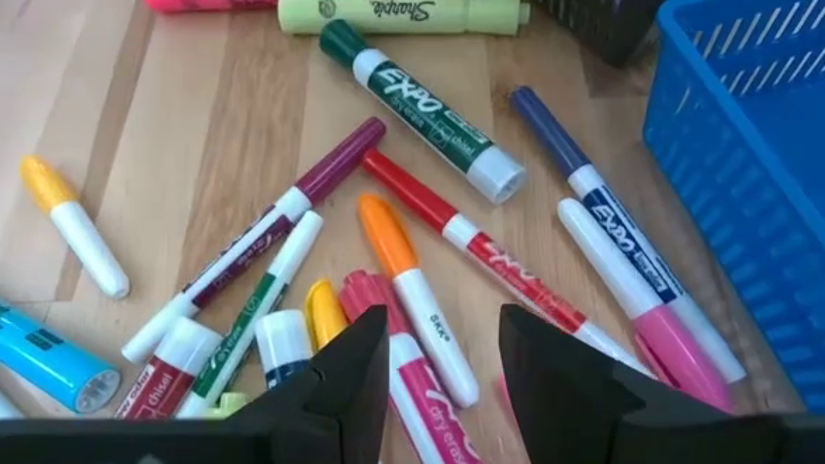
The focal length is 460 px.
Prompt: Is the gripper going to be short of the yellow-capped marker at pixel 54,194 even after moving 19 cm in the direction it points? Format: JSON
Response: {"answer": false}

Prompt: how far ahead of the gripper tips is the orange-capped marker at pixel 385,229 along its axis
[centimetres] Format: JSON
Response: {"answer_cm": 6.9}

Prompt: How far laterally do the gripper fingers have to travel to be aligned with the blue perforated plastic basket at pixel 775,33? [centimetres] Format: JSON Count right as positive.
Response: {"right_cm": 12.5}

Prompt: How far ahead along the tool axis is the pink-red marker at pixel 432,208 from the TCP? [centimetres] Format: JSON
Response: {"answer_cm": 7.5}

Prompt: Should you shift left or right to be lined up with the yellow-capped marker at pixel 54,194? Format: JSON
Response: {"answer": "left"}

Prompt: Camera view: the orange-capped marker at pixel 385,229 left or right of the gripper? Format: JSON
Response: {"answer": "left"}

